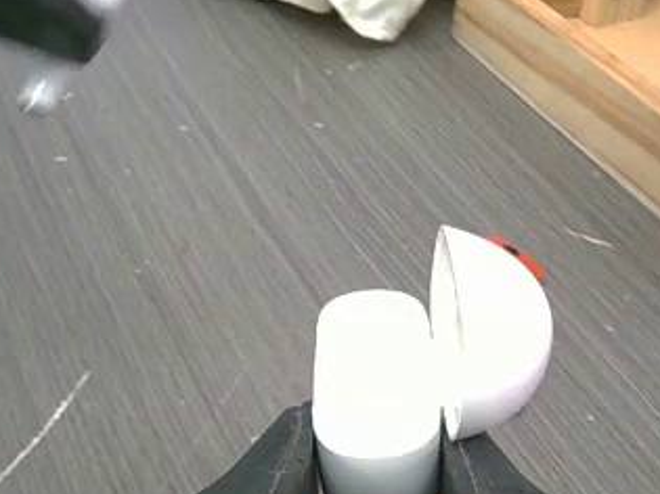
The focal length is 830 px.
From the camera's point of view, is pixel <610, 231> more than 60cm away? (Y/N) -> N.
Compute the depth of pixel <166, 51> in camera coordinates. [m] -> 0.511m.
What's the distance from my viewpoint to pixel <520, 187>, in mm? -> 436mm.
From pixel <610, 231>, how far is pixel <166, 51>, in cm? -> 28.0cm.
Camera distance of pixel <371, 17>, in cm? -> 51.5cm.
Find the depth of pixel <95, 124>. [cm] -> 45.3cm.
